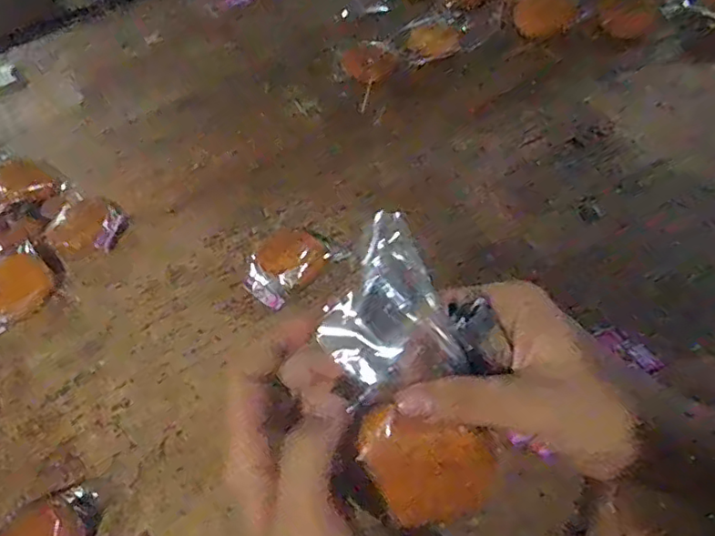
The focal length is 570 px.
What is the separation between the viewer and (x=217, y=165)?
78.4 centimetres

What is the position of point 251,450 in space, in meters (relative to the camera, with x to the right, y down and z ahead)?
(-0.048, 0.082, 0.252)

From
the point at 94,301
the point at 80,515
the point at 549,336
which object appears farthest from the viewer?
the point at 94,301

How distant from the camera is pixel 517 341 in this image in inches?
11.19

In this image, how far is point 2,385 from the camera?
0.585m

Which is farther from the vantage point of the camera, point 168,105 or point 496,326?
point 168,105

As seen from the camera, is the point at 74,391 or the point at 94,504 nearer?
the point at 94,504

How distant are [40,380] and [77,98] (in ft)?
1.769

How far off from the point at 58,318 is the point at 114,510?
0.804 feet

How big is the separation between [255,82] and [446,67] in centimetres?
29.2

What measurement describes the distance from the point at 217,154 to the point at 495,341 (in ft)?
1.999

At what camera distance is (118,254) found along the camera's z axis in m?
0.682

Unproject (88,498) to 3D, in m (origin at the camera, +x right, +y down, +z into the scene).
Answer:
(-0.251, 0.216, 0.501)

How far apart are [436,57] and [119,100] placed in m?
0.516

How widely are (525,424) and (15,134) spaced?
919 millimetres

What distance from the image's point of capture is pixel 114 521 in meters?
0.492

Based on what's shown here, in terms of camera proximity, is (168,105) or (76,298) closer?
(76,298)

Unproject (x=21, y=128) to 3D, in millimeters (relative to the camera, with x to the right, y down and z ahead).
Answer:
(-556, -231, 878)

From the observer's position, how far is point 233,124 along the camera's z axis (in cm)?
84.0

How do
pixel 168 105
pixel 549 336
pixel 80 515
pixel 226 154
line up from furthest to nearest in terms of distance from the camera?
pixel 168 105
pixel 226 154
pixel 80 515
pixel 549 336

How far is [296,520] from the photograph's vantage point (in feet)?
0.760

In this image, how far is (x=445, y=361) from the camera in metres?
0.283

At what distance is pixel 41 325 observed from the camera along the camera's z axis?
2.046 ft
